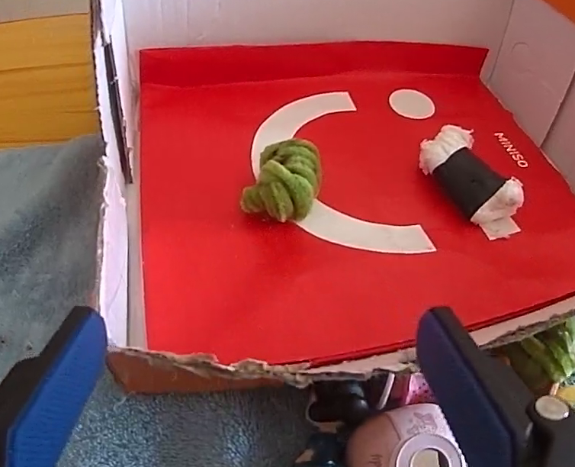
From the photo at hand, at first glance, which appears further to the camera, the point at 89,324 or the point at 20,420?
the point at 89,324

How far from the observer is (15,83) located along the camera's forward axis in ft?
0.985

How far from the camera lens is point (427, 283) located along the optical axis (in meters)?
0.207

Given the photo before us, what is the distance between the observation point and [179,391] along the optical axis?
0.544ft

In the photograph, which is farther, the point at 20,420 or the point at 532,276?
the point at 532,276

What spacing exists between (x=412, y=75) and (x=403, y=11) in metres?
0.052

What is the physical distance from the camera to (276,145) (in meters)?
0.226

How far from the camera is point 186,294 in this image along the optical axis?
0.628 feet

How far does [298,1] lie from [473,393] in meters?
0.266

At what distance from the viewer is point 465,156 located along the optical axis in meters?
0.243

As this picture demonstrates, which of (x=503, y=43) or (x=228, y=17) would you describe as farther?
(x=503, y=43)

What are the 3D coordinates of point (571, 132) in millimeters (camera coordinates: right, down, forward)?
(190, -62, 263)

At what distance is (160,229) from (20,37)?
0.288 m

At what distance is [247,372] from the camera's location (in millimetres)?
133

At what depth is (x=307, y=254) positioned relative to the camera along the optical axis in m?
0.213

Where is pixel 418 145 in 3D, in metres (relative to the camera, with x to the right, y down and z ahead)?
(0.081, -0.053, 0.277)

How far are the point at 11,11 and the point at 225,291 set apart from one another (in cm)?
132.4

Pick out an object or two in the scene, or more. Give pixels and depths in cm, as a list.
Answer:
- black-and-white sushi toy (471, 181): 23.3 cm
- small figurine (321, 453): 14.8 cm
- green yarn knot (284, 182): 20.5 cm
